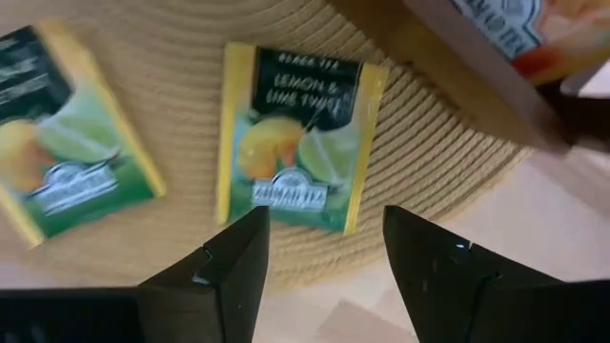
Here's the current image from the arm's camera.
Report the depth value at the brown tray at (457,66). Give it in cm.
9.9

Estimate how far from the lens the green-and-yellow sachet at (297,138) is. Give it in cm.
13.3

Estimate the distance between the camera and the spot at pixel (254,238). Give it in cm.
8.1

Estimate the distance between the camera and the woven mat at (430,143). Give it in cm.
14.1

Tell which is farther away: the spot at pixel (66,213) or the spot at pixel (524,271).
spot at pixel (66,213)

